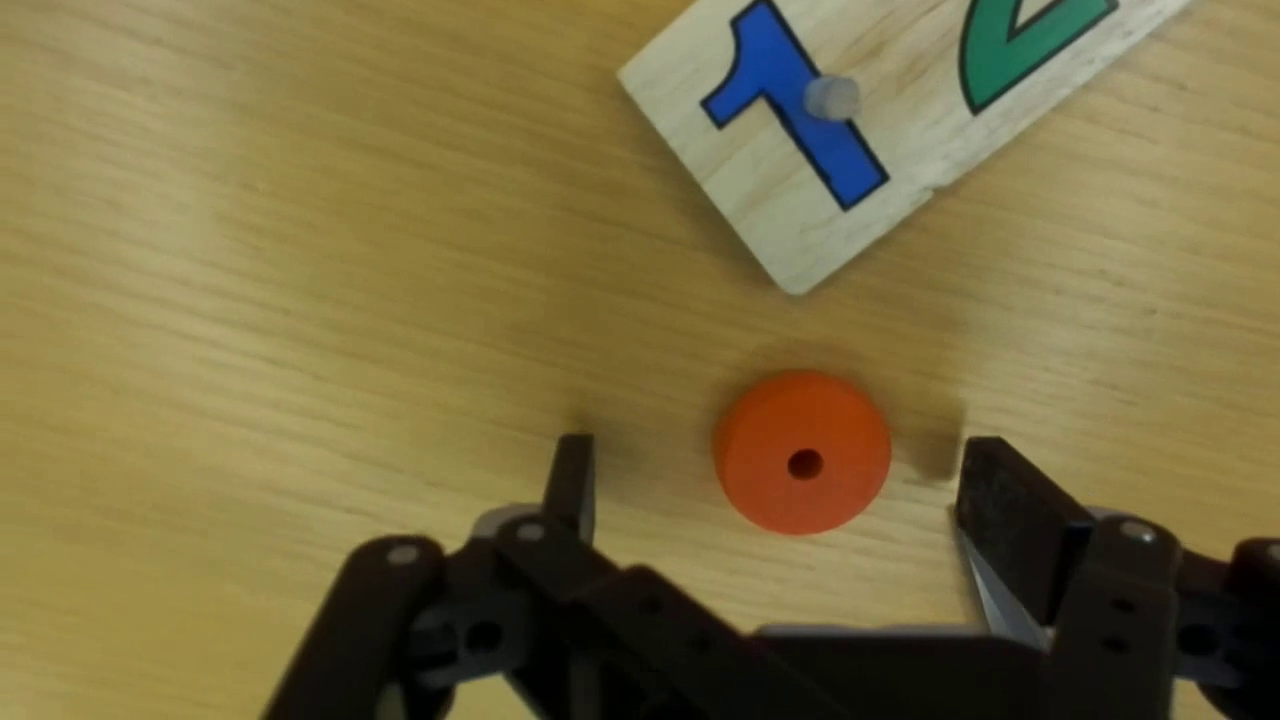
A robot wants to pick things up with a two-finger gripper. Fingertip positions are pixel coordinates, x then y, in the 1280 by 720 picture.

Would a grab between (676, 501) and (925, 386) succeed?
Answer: Yes

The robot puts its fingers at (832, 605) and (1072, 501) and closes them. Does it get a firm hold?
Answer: No

